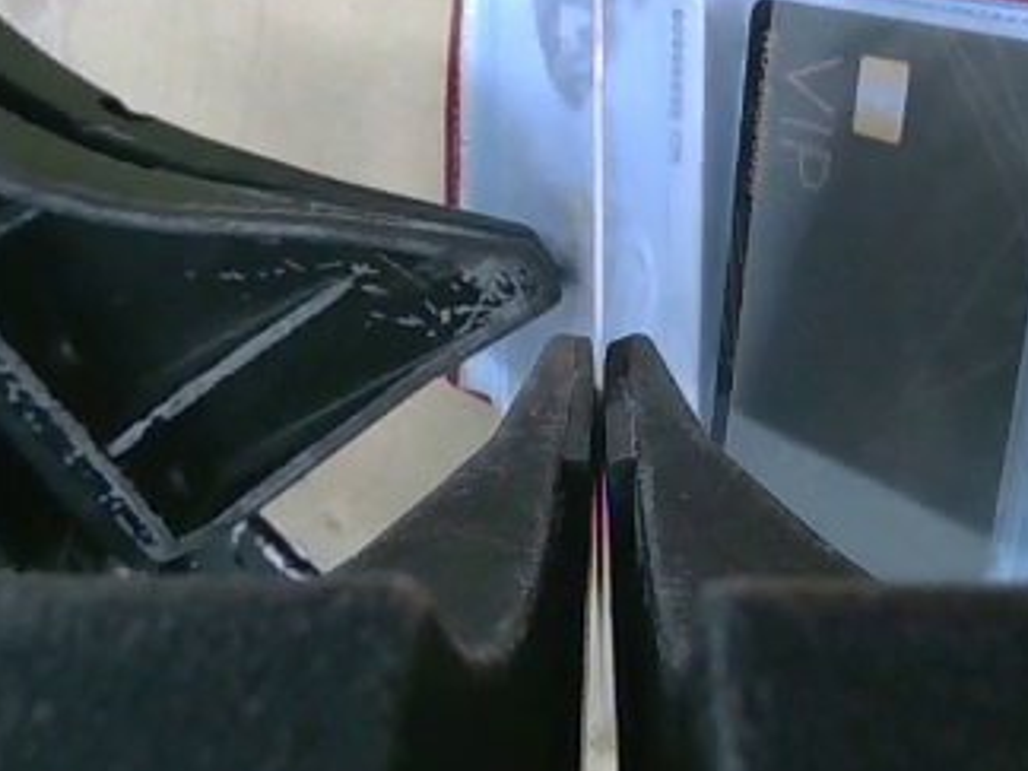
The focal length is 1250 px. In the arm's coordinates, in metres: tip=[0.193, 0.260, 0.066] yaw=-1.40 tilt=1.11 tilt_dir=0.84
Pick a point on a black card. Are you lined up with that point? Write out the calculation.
Black card: pixel (896, 157)
Spot straight below the gripper: (852, 316)
Gap right in the picture: about 0.008 m
Gap up in the picture: about 0.023 m
Picture right, in the arm's axes = (cos(yaw), sin(yaw)) = (cos(-1.40), sin(-1.40)) = (0.170, -0.985)
Picture up, in the arm's axes = (-sin(yaw), cos(yaw)) = (0.985, 0.170)
Move = gap right * picture right + gap up * picture up = 0.008 * (0.170, -0.985) + 0.023 * (0.985, 0.170) = (0.024, -0.004) m
Target = tip + move = (0.193, 0.260) + (0.024, -0.004) = (0.217, 0.256) m
Length of the move = sqrt(0.024^2 + (-0.004)^2) = 0.024 m
Lined up (within 0.02 m)? 0.024 >= 0.02, so no
